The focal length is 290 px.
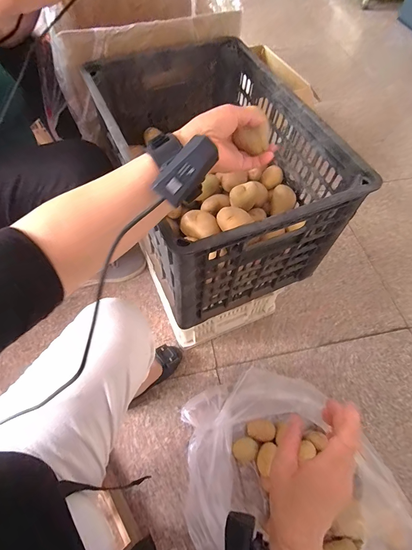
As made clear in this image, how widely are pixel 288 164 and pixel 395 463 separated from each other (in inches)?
31.33

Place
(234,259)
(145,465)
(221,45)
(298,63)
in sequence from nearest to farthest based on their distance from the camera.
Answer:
(234,259)
(221,45)
(145,465)
(298,63)

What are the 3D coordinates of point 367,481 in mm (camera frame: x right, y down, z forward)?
(350, 445, 631)

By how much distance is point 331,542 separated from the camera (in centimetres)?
58.4

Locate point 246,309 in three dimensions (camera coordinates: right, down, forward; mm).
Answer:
(116, 97, 824)

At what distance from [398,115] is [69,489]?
201.7 cm

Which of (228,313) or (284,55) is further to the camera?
(284,55)

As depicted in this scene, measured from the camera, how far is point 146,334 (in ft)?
1.503

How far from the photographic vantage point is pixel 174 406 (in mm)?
786

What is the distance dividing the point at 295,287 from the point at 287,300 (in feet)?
0.187

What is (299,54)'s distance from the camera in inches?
71.81

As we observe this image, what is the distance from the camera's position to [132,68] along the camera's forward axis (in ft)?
2.001

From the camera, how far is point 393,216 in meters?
1.165

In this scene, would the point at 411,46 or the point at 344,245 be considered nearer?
the point at 344,245

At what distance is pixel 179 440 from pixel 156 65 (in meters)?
0.877

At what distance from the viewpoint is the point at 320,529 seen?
273 millimetres

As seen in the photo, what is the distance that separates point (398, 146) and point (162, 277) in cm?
140.1

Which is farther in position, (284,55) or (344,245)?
(284,55)

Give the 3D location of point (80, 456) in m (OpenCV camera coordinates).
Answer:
(-0.176, 0.254, 0.410)

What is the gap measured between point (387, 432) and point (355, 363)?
0.182 meters

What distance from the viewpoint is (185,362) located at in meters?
0.839

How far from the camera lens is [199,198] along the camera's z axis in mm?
594

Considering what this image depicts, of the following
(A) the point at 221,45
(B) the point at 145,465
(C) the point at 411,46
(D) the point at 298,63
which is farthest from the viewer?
(C) the point at 411,46
